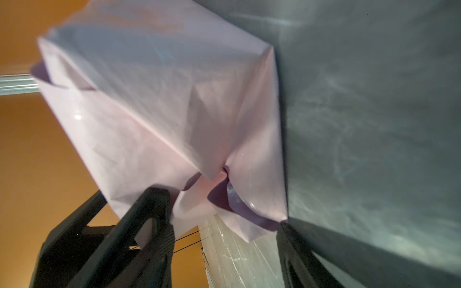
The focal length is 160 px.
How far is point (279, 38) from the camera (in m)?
0.071
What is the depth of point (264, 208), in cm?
9.3
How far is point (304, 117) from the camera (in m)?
0.067
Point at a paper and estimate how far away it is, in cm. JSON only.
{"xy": [157, 82], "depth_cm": 5.3}
